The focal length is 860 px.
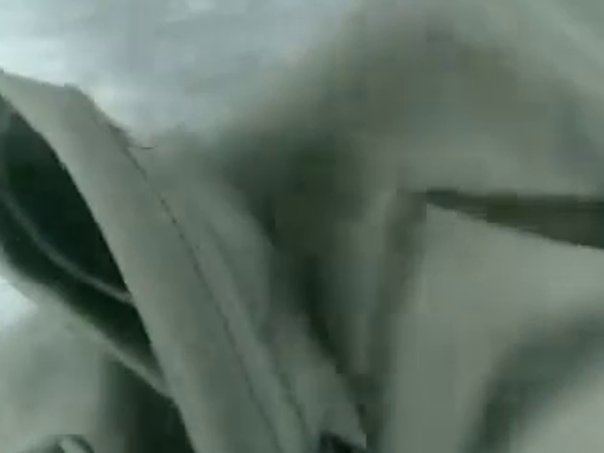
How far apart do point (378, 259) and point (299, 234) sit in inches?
0.57

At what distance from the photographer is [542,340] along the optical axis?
0.488 feet

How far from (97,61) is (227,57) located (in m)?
0.03

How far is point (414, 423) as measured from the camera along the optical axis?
152mm

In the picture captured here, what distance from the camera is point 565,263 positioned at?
146 millimetres

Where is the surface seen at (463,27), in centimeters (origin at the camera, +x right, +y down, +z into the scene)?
(2.6, -3.2, 14.2)

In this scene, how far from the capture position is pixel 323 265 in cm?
15.0

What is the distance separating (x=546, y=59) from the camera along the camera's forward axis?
0.460 feet

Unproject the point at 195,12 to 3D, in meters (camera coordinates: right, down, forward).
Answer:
(-0.020, -0.040, 0.168)

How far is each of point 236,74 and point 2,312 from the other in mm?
71

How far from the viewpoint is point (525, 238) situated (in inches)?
5.76

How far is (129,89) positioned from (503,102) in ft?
0.24

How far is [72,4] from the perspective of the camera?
0.17 m

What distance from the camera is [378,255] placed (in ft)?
0.48

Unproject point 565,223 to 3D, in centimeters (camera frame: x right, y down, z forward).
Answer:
(4.5, 0.0, 14.6)

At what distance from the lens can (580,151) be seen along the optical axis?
142 mm
